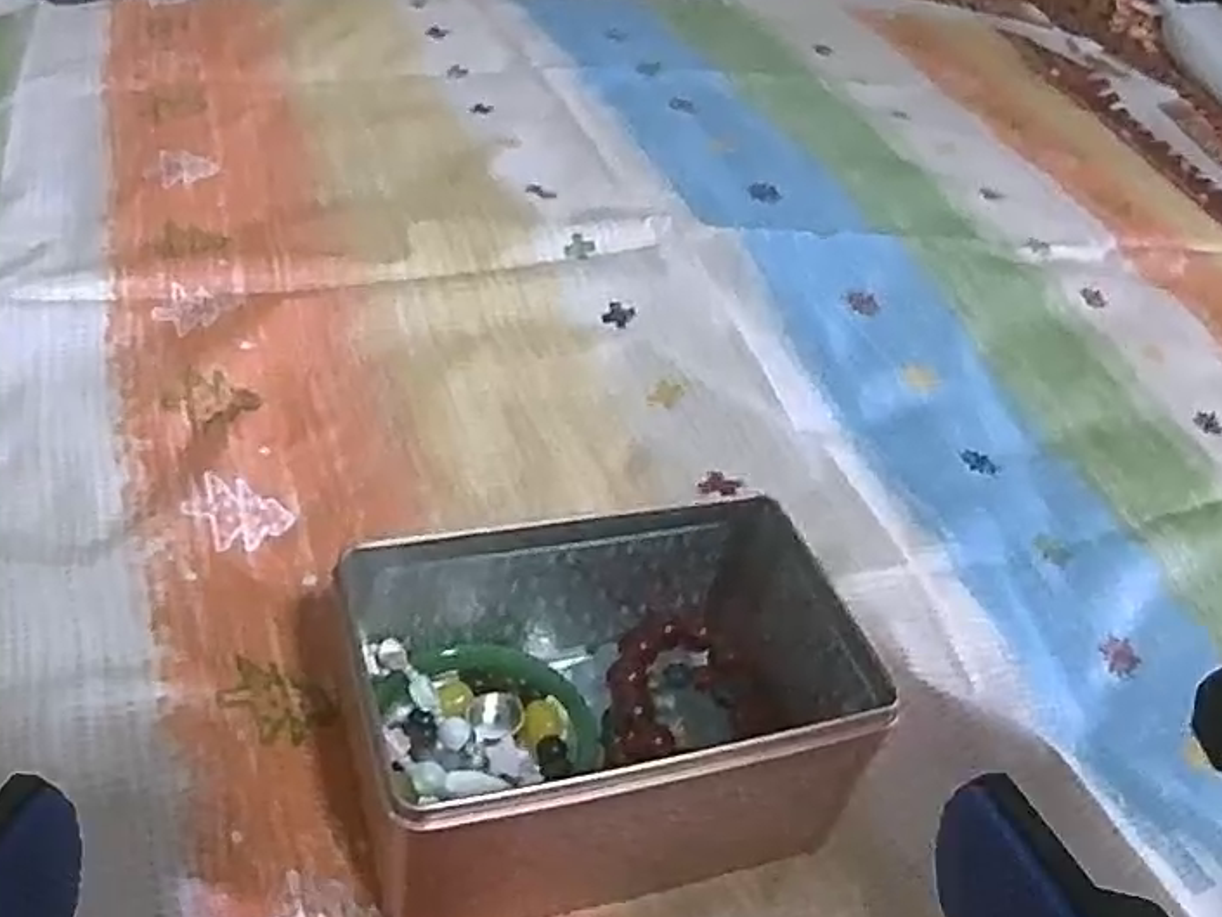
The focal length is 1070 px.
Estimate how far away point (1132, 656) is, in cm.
38.0
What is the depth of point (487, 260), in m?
0.514
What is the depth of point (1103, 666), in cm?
37.5
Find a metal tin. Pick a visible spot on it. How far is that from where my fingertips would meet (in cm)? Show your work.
Where the fingertips would meet: at (504, 771), depth ≈ 13.1 cm
Metal tin: at (559, 590), depth ≈ 33.3 cm
Ahead = object depth − fingertip depth = 33.3 − 13.1 = 20.2 cm
Right of the fingertips ≈ 1.7 cm
Down from the fingertips ≈ -0.4 cm
Distance = √(ahead² + right² + down²) = √(20.2² + 1.7² + (-0.4)²) = 20.3 cm
